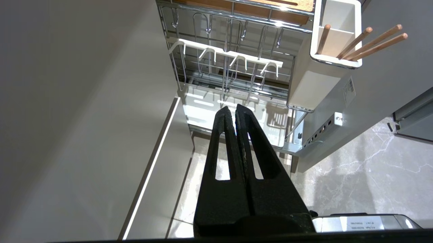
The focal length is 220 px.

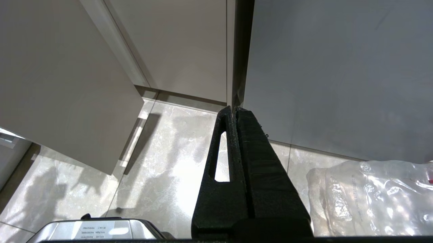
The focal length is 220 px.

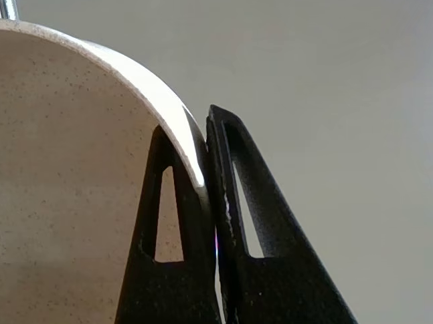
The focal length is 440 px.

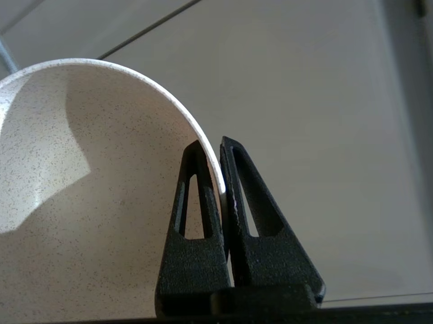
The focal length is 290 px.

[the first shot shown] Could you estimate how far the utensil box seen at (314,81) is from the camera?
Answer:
399 millimeters or so.
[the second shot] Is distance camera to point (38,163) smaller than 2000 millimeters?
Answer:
Yes.
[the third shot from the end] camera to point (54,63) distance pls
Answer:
Roughly 447 millimeters from the viewpoint.
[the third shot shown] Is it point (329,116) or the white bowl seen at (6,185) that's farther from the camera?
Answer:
The more distant is point (329,116).
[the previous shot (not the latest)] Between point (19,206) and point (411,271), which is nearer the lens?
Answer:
Point (19,206) is closer.
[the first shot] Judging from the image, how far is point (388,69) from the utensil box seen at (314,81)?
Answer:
About 118 millimeters.
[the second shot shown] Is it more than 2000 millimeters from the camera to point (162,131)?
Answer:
No.
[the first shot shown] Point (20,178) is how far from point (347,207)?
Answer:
That's roughly 921 millimeters.
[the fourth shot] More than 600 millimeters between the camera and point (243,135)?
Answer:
No.
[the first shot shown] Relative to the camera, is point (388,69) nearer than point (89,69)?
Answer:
No.
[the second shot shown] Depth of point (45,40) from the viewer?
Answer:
Approximately 420 millimeters.
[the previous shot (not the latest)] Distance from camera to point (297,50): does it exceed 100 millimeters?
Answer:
Yes.
